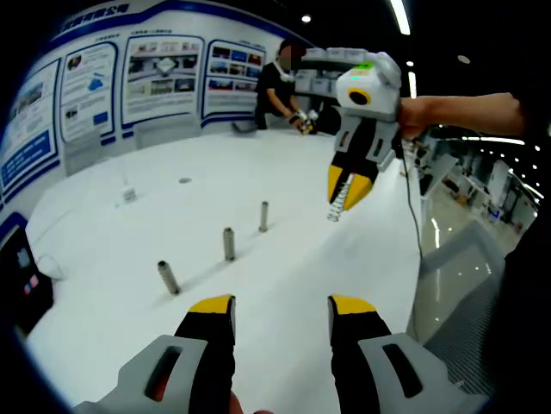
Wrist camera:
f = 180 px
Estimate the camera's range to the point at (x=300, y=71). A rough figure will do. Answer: 2.37 metres
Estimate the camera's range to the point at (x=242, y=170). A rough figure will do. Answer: 0.57 metres
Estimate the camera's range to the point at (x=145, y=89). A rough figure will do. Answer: 1.19 metres
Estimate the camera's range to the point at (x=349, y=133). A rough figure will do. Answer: 0.21 metres
